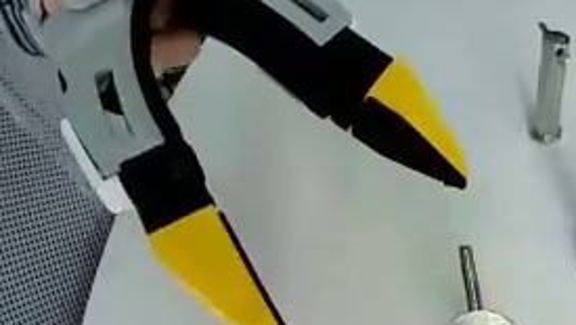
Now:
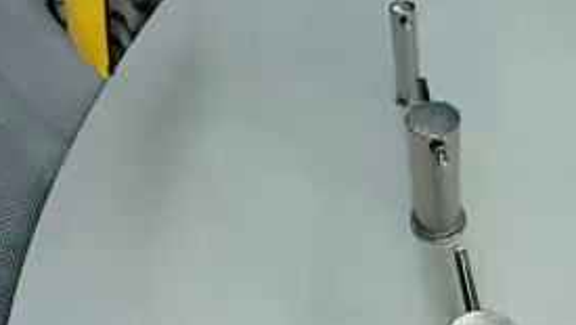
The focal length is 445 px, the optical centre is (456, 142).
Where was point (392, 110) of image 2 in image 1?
[528, 146]
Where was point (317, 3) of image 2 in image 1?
[409, 22]
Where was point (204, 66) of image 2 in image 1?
hidden
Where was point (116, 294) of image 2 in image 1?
out of view
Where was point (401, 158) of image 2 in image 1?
[550, 201]
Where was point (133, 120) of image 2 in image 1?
[210, 149]
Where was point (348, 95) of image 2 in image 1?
[475, 128]
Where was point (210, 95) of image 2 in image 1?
[306, 123]
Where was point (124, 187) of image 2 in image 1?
hidden
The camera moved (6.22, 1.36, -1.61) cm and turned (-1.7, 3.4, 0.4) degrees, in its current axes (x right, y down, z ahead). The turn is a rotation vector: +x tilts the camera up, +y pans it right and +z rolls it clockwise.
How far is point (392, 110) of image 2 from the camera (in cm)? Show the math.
Same point in image 1: (528, 146)
Lens distortion: small
Without the rotation = (528, 146) rotated by (1.7, -3.4, -0.4) degrees = (501, 132)
Parallax in x = 501 − 392 = 109 px
Pixels from centre = 501 − 456 = 45 px
Depth = (focal length × move right − pixels from centre × move ahead) / parallax = (445 × 6.22 − 45 × (-1.61)) / 109 = (2767.9 − (-72.45)) / 109 = 2840.35 / 109 = 26.1 cm
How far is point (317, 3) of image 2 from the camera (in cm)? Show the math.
Same point in image 1: (409, 22)
Lens distortion: too large to triangulate
Depth ≈ 36.1 cm
